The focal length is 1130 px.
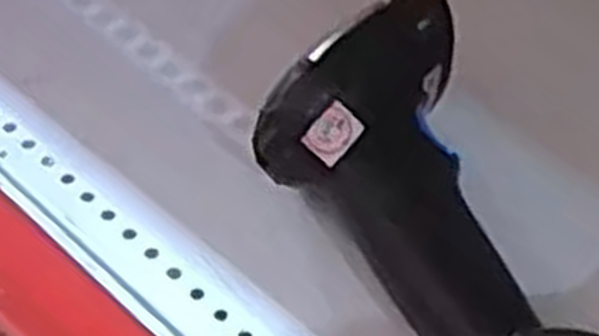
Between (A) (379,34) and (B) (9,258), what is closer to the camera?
(A) (379,34)

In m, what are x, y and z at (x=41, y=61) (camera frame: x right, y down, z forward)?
(-0.178, -0.073, 0.780)

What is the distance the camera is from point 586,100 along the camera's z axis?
2.516 ft

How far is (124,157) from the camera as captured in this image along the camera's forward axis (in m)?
0.845

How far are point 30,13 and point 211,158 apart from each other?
0.621ft

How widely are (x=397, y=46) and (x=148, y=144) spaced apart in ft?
1.457

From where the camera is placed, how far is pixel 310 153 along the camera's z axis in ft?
1.360

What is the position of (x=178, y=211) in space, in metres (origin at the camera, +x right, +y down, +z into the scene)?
(-0.094, 0.034, 0.879)

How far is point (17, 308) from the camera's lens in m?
0.858

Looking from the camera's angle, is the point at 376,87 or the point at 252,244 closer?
the point at 376,87

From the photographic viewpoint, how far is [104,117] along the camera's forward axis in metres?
0.823

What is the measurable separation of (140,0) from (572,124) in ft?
1.025

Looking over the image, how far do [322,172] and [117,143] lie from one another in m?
0.442

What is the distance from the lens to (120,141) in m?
0.836

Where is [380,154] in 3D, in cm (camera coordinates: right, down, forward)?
(3.0, -0.5, 41.7)

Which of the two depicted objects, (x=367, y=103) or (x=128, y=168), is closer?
(x=367, y=103)

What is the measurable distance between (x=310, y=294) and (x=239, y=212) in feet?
0.311

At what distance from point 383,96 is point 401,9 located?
0.039 m

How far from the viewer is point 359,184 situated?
417 millimetres

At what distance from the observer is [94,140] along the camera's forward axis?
0.829 metres

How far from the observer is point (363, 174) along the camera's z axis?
417 mm
